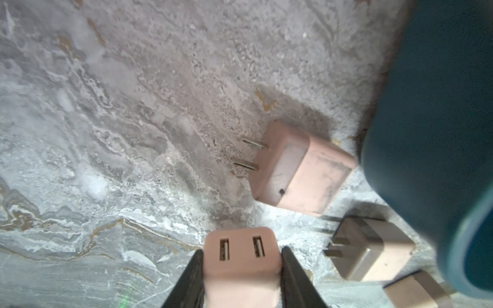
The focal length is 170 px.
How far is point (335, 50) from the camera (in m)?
0.090
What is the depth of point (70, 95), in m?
0.088
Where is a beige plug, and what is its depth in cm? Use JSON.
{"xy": [242, 254], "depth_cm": 8.2}
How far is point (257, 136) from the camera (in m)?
0.105
